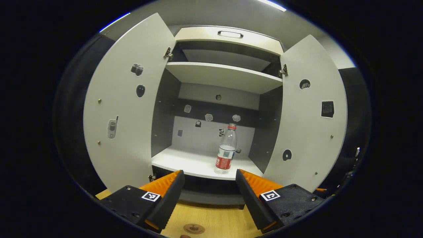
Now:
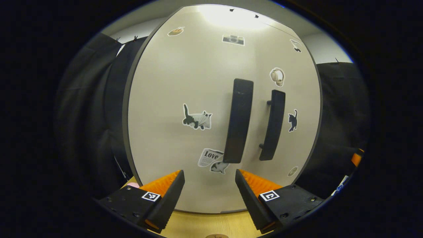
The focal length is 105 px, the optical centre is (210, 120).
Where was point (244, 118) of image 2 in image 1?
moved
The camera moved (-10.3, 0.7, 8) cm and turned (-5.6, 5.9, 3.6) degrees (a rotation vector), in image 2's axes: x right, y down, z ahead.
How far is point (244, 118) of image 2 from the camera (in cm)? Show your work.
Match in image 1: it moved, so can't triangulate
Depth by eye ≈ 14.0 cm
